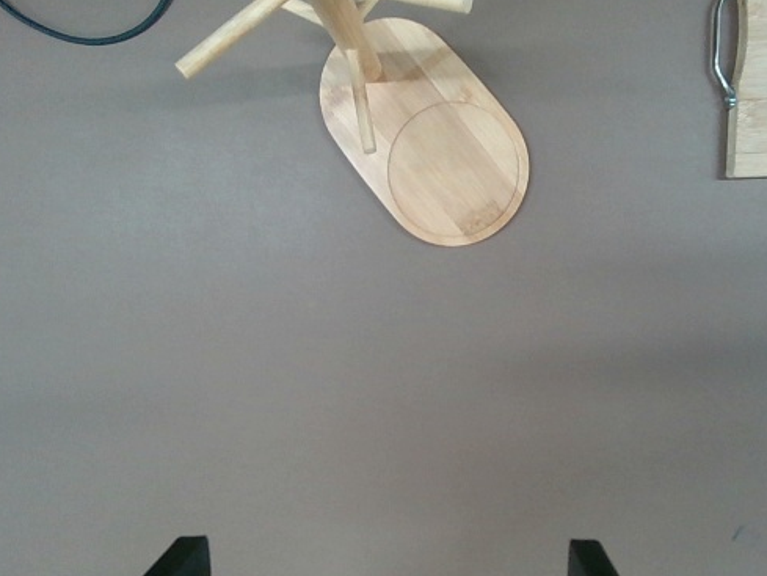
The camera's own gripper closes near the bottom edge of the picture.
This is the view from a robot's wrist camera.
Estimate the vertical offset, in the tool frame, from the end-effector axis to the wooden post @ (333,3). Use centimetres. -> 24 cm up
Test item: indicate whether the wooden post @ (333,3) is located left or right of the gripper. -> left
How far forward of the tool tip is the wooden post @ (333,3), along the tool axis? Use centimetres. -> 21 cm
